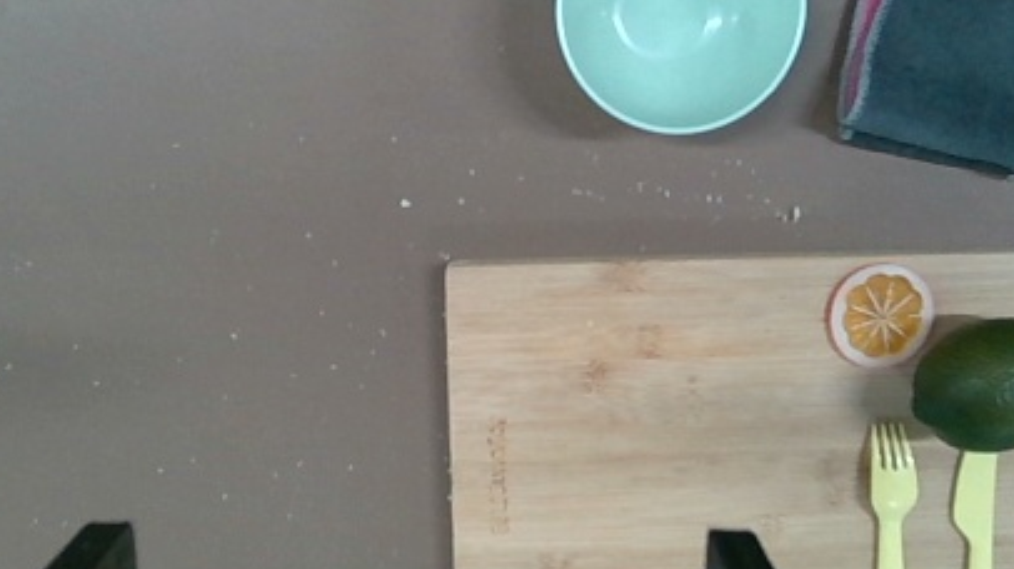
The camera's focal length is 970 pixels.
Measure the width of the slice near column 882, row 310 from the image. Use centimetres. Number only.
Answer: 5.8
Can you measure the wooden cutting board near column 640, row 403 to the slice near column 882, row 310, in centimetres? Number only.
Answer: 14.0
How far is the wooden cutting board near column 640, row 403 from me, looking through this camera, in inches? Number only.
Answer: 20.9
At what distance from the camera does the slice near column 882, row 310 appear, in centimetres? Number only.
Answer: 52.1
